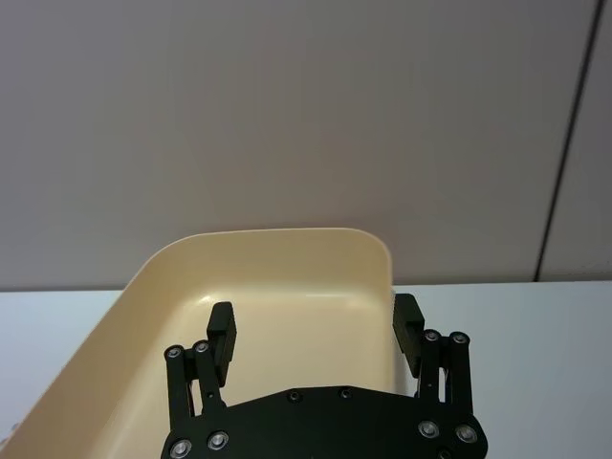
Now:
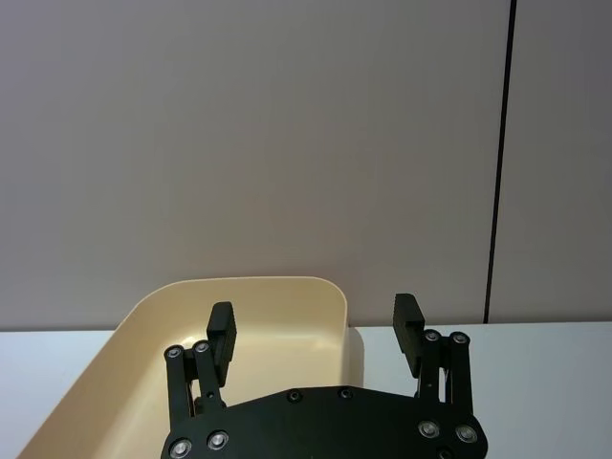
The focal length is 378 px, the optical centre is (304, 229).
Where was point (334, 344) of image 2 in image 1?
[373, 304]
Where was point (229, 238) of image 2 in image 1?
[253, 183]
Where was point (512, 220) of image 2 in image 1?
[587, 158]
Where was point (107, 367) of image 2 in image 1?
[118, 327]
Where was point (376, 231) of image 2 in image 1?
[425, 174]
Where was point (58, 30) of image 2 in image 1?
out of view
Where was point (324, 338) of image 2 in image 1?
[362, 297]
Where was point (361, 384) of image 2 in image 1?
hidden
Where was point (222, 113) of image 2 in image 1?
[253, 22]
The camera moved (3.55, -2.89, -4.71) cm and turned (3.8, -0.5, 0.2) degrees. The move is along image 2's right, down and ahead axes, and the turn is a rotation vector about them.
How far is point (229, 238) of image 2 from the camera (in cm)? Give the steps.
Same point in image 1: (253, 183)
Lens distortion: small
Without the rotation = (253, 183) rotated by (-3.8, 0.5, -0.2) degrees = (257, 208)
Shift in y = 208 − 238 = -30 px
Pixels from centre = 208 − 229 = -21 px
Depth = (focal length × move down − pixels from centre × move ahead) / shift = (378 × (-2.89) − (-21) × (-4.71)) / (-30) = (-1092.42 − 98.91) / (-30) = -1191.33 / (-30) = 39.7 cm
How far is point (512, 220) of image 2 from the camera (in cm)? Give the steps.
Same point in image 1: (587, 158)
Lens distortion: small
Without the rotation = (587, 158) rotated by (-3.8, 0.5, -0.2) degrees = (589, 182)
Shift in x = 589 − 512 = 77 px
Pixels from centre = 589 − 304 = 285 px
Depth = (focal length × move right − pixels from centre × move ahead) / shift = (378 × 3.55 − 285 × (-4.71)) / 77 = (1341.9 − (-1342.35)) / 77 = 2684.25 / 77 = 34.9 cm
